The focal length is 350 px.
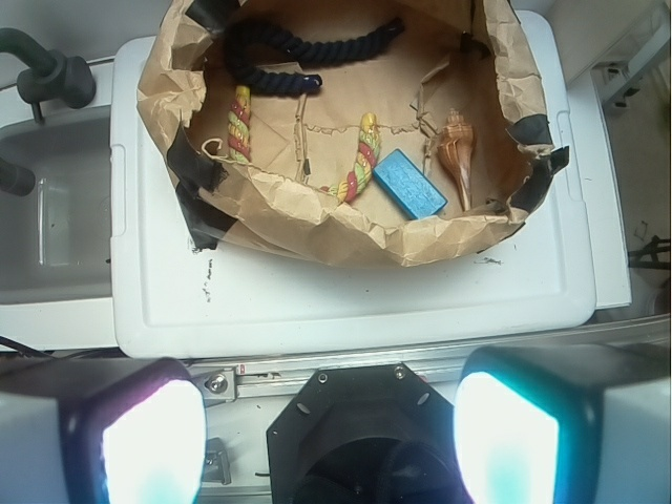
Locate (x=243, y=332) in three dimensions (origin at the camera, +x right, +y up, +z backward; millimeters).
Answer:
(-65, -64, -295)

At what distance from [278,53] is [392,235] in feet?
0.707

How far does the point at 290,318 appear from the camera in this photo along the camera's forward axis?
0.973ft

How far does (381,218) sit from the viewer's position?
28.9 cm

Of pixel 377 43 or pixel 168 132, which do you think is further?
pixel 377 43

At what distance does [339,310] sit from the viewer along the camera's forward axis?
0.296 metres

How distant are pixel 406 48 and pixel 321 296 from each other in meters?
0.232

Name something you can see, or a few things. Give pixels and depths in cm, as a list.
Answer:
- seashell (457, 152): 27.5 cm
- blue block (410, 184): 27.8 cm

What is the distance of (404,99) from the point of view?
0.986 ft

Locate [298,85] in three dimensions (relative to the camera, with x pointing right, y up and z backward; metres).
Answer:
(-0.018, 0.147, -0.294)

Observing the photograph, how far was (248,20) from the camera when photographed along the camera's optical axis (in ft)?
0.952

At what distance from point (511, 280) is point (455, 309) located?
2.25 inches

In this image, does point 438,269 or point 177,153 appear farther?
point 438,269

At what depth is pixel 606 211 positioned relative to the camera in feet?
0.982

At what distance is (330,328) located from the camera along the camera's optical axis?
294mm

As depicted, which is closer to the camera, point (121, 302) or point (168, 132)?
point (168, 132)

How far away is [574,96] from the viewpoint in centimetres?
30.8

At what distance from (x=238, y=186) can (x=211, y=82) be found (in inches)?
6.09
